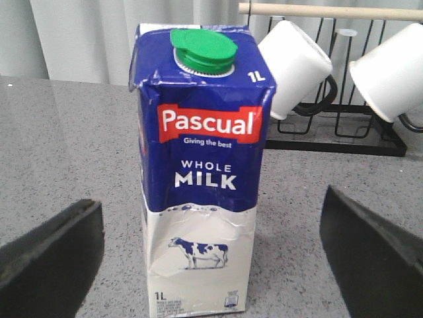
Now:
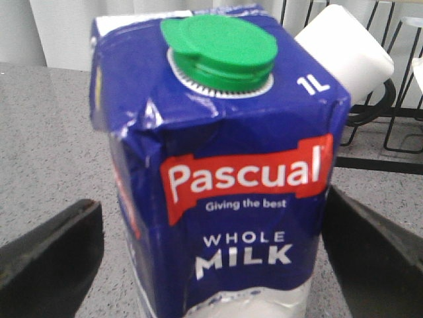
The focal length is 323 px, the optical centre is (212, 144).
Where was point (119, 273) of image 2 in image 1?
[124, 226]
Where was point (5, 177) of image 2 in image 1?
[24, 164]
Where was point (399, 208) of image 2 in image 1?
[344, 177]
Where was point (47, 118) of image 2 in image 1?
[54, 119]
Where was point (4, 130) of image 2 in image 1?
[18, 130]
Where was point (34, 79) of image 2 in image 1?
[39, 89]
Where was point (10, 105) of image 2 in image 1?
[20, 110]
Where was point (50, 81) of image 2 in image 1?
[53, 91]
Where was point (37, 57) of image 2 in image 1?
[40, 71]
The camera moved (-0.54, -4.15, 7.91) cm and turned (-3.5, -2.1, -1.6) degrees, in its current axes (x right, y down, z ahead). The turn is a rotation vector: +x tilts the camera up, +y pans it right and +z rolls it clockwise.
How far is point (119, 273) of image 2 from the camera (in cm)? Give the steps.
Match in image 1: (124, 226)
Lens distortion: small
With the camera's turn undone = (124, 226) rotated by (3.5, 2.1, 1.6) degrees = (136, 202)
Shift in y = 202 − 273 = -71 px
Pixels from centre = 202 − 144 = 58 px
Depth = (focal length × move down − pixels from centre × move ahead) ÷ shift = (323 × (-4.15) − 58 × 7.91) ÷ (-71) = (-1340.45 − 458.78) ÷ (-71) = -1799.23 ÷ (-71) = 25.3 cm
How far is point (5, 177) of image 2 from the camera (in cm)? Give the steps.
Match in image 1: (24, 164)
Lens distortion: small
With the camera's turn undone = (24, 164) rotated by (3.5, 2.1, 1.6) degrees = (40, 139)
Shift in y = 139 − 177 = -38 px
Pixels from centre = 139 − 144 = -5 px
Depth = (focal length × move down − pixels from centre × move ahead) ÷ shift = (323 × (-4.15) − (-5) × 7.91) ÷ (-38) = (-1340.45 − (-39.55)) ÷ (-38) = -1300.9 ÷ (-38) = 34.2 cm
